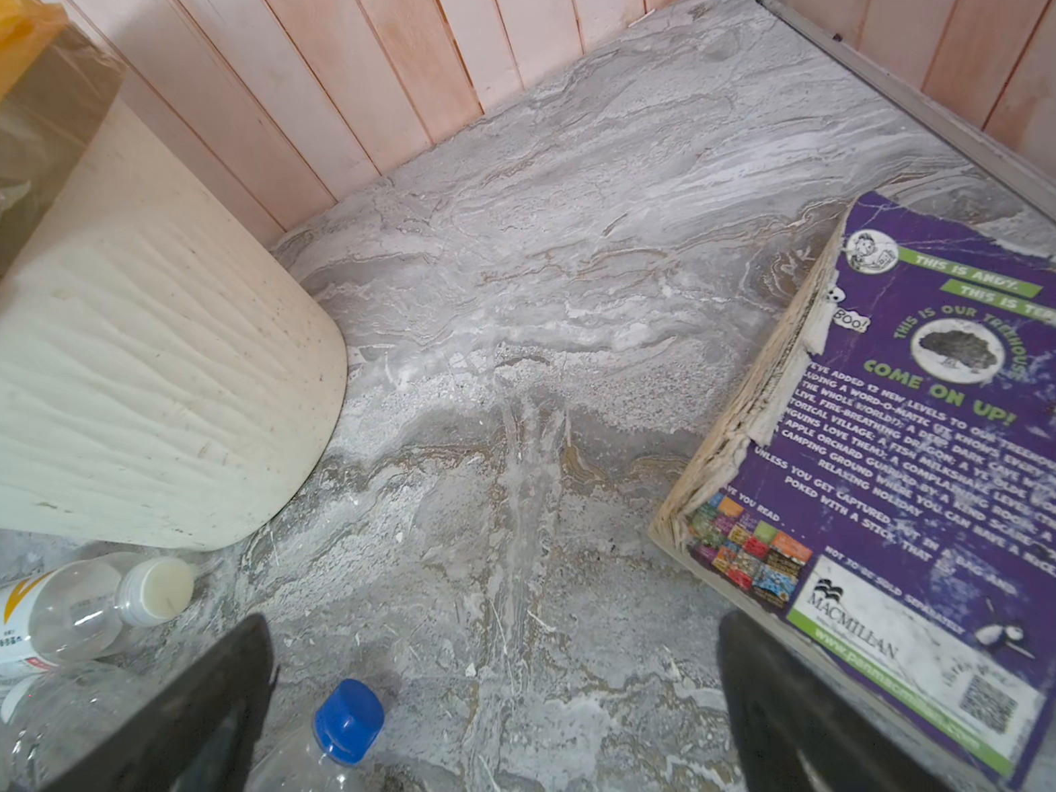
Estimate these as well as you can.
**Look at the blue cap seen at <351, 715>: is the white-capped bottle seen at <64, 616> to its left or its right in the photo?**
left

**is a 5.9 cm opening between the fingers wide enough for the blue cap seen at <351, 715>?**
yes

